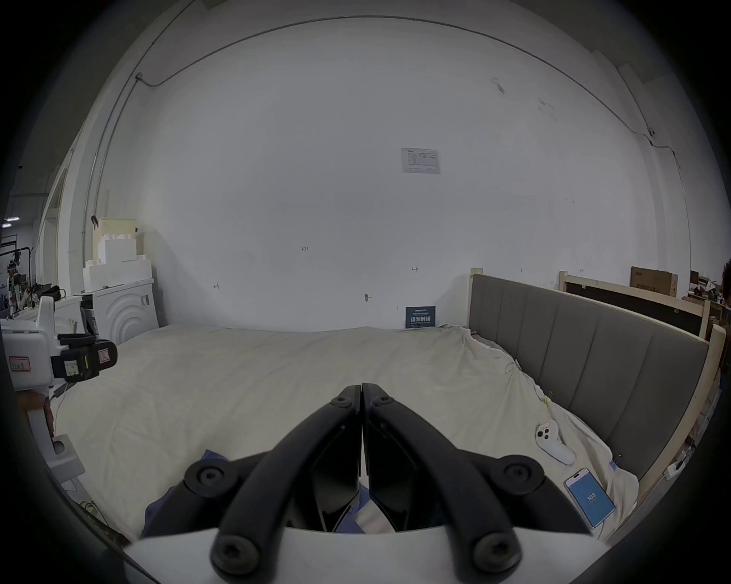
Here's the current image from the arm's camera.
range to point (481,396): 20 in
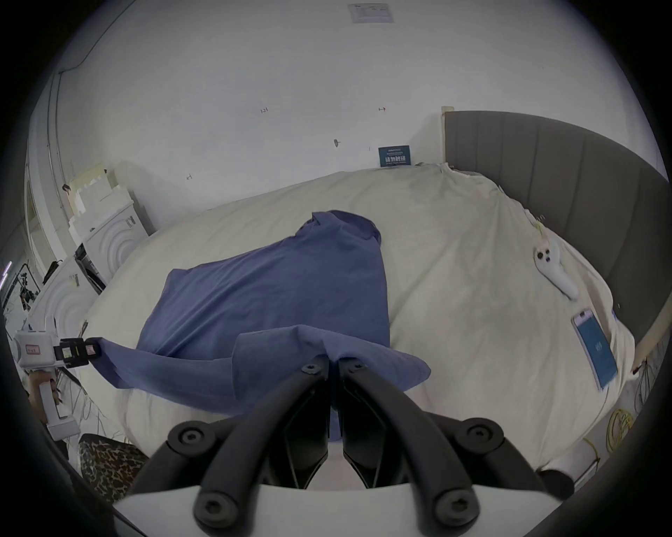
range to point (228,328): 12 in
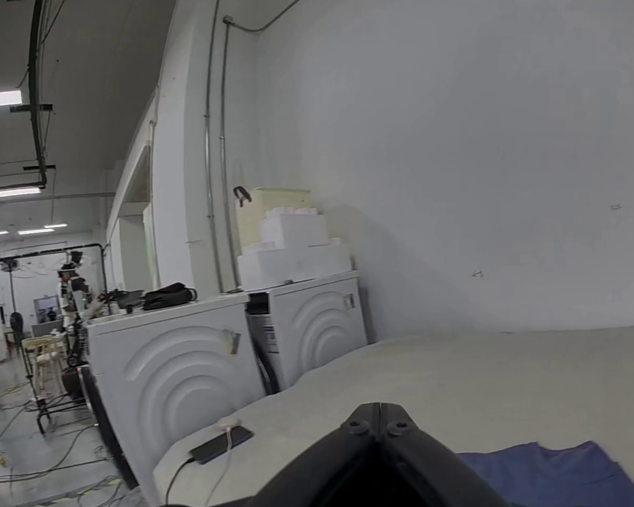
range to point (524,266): 40 in
